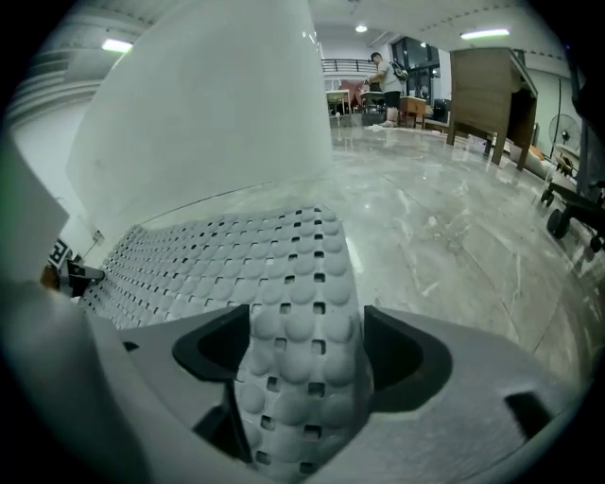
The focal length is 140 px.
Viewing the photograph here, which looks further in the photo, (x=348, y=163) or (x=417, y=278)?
(x=348, y=163)

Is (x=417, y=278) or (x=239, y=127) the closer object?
(x=417, y=278)

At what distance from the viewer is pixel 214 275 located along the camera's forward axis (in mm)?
151

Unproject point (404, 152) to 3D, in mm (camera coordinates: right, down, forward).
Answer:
(387, -329, 436)

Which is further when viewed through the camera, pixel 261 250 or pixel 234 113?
pixel 234 113

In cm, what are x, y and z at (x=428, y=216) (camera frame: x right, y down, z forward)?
(18.2, -3.0, 16.8)

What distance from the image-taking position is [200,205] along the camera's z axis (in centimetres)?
35.4

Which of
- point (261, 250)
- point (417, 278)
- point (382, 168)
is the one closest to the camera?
point (417, 278)

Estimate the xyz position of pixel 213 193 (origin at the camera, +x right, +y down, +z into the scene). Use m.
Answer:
(-0.272, -0.133, 0.375)

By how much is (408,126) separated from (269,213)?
453.7 cm

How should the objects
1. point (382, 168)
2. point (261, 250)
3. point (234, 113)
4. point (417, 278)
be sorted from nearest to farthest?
point (417, 278) < point (261, 250) < point (234, 113) < point (382, 168)

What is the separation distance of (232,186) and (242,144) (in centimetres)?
12.1

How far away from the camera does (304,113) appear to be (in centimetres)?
26.3

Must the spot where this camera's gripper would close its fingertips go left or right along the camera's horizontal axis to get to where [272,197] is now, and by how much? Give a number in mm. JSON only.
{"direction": "left", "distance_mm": 58}

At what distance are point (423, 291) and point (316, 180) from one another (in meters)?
0.287

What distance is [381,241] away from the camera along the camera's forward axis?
15.3 centimetres

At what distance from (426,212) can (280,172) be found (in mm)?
330

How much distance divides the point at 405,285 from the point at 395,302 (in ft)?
0.070

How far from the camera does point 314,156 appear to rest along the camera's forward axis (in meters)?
0.330

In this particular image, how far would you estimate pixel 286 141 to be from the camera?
0.990ft

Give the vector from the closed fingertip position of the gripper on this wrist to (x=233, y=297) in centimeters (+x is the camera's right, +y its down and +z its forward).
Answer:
(-6.4, 0.7, 2.1)

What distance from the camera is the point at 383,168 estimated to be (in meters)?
0.318

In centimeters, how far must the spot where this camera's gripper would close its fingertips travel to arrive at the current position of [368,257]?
8.8

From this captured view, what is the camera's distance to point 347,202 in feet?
0.729

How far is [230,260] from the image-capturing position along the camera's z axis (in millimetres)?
165

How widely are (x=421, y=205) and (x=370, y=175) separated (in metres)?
0.143
